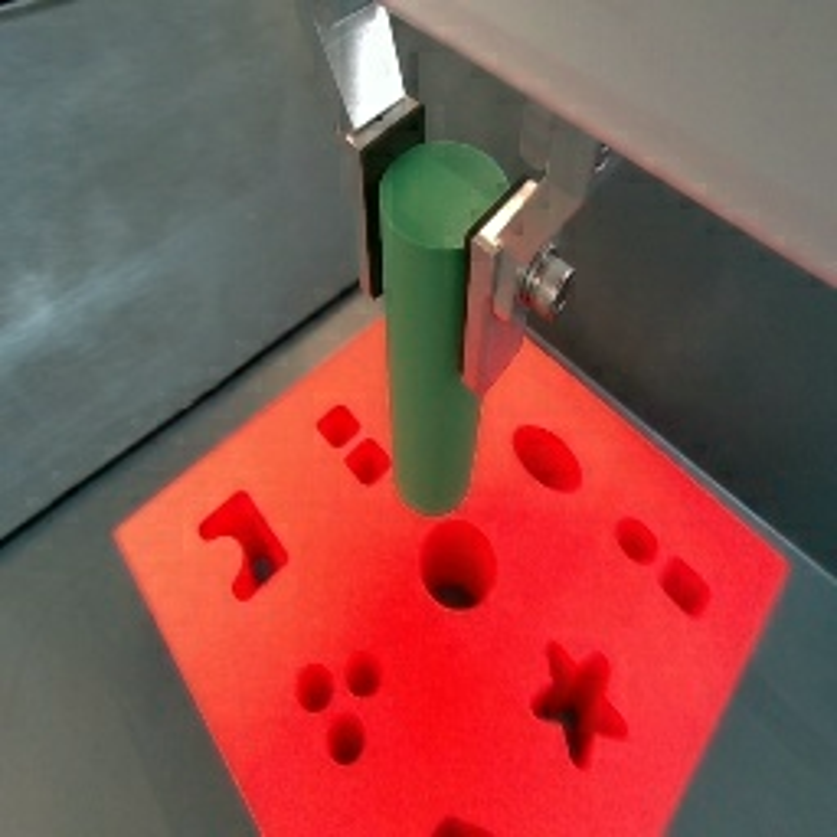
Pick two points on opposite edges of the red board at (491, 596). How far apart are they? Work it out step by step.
Physical span ≈ 22.8 cm
Opposite edges: (244, 793), (664, 459)
Span in pixels = √((664 − 244)² + (793 − 459)²) = 537 px
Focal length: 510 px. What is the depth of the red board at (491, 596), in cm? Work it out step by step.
Distance = focal length × physical span ÷ span in pixels = 510 × 22.8 ÷ 537 = 21.7 cm
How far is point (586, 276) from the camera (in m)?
0.343
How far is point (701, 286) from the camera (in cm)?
29.5
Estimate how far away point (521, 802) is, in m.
0.186
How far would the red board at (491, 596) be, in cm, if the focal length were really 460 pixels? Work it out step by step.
Distance = focal length × physical span ÷ span in pixels = 460 × 22.8 ÷ 537 = 19.5 cm
